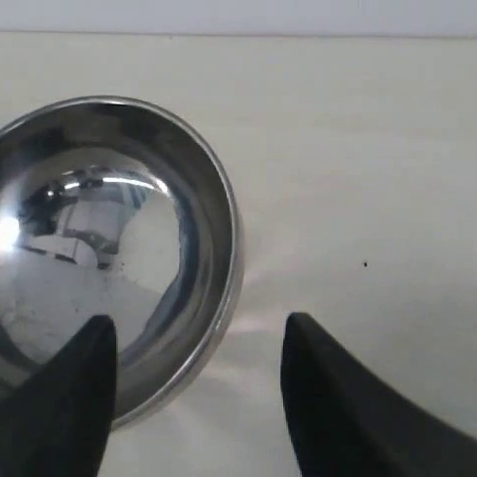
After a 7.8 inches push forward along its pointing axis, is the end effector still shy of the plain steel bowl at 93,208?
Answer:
no
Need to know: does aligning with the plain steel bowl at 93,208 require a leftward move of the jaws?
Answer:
yes
